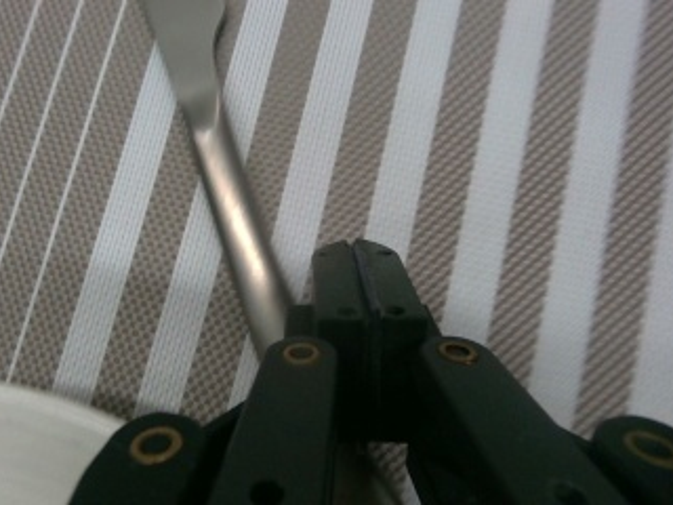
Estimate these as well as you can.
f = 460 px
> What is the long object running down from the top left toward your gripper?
It is a silver metal utensil that looks like a table knife.
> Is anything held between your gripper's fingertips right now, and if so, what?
Nothing visible between the fingertips
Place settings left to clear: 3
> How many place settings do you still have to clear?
I still have 3 place settings to clear.
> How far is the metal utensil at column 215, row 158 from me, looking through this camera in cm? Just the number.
11.4
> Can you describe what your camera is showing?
My closed black gripper is above a grey-and-white striped woven surface, with a metal utensil lying on it and part of a round white object at the lower left.
